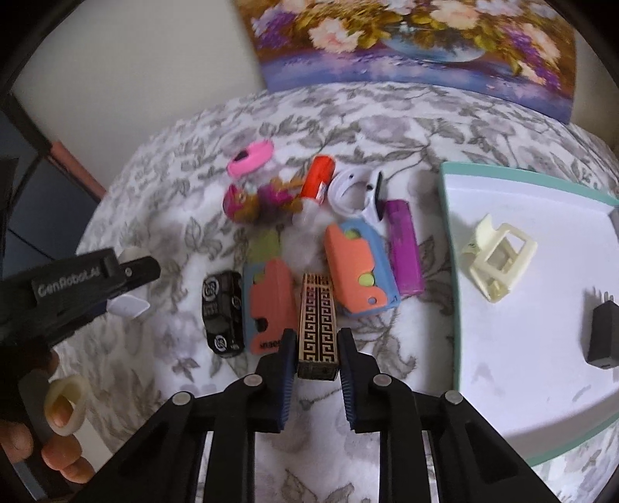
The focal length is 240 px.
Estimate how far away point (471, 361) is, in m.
0.126
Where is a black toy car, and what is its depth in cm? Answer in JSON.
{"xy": [223, 313], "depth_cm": 16.6}
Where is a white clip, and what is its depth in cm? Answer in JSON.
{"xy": [356, 190], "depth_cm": 20.6}
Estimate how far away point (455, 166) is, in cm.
15.5
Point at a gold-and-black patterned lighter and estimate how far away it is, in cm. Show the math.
Location: (318, 323)
Edge pixels: (299, 326), (336, 328)
Size in pixels = √((336 − 299)² + (328 − 326)²) = 37 px
Real size ≈ 1.9 cm
Depth = focal length × real size ÷ size in pixels = 240 × 1.9 ÷ 37 = 12.3 cm
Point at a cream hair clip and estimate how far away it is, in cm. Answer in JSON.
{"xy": [499, 263], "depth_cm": 13.5}
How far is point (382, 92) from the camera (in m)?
0.270
